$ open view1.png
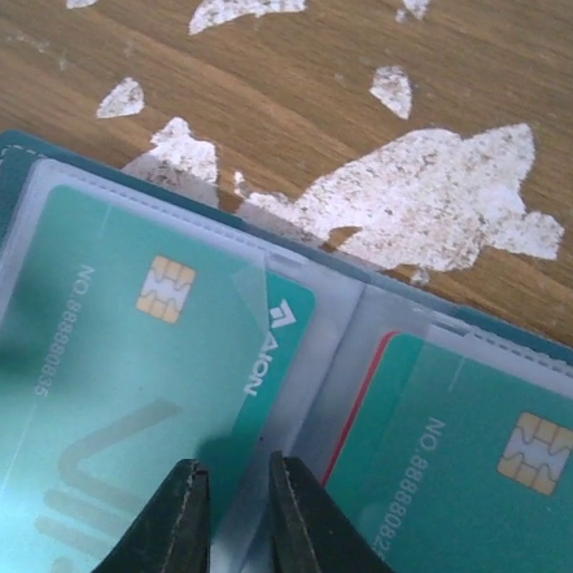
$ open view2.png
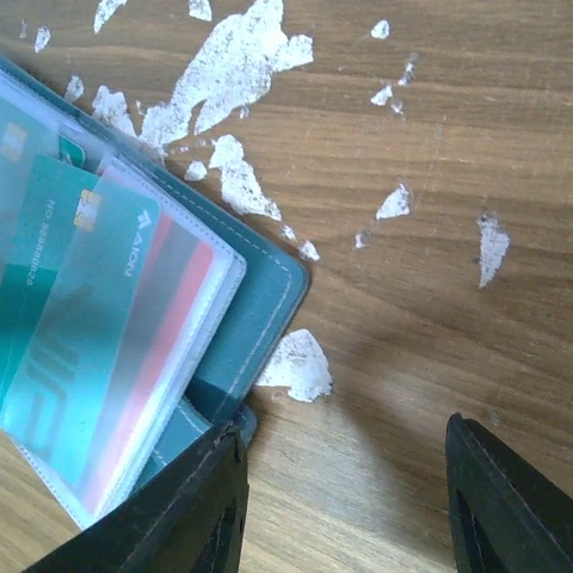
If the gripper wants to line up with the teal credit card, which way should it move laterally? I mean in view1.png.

Left.

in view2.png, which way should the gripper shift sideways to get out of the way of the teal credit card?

Right.

